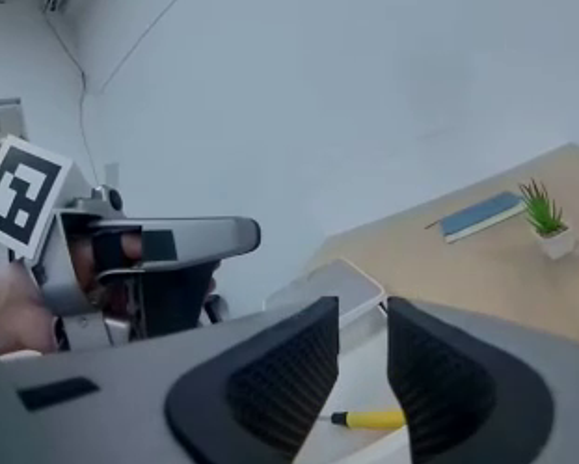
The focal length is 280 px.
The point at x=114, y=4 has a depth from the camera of 53.4 in.
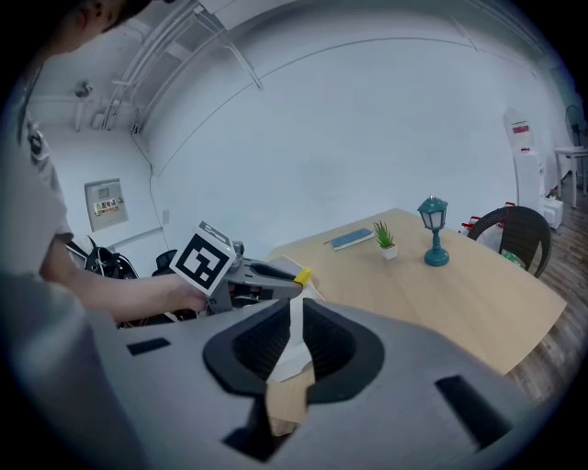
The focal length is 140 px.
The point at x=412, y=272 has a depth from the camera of 12.3 in.
